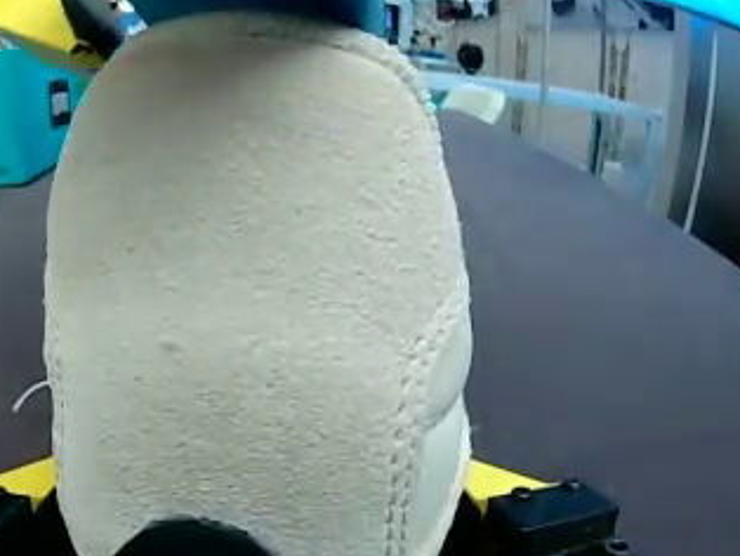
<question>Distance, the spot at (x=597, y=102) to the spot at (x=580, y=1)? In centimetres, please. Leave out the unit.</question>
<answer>193.7</answer>
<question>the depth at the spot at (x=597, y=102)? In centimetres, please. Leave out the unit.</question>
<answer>232.0</answer>
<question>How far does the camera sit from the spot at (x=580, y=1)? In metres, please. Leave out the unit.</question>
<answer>3.499</answer>
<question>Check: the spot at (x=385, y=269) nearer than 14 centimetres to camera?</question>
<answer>yes</answer>
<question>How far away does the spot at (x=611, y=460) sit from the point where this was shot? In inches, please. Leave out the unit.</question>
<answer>6.3</answer>
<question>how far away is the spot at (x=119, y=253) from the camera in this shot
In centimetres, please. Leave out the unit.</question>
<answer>5.6</answer>
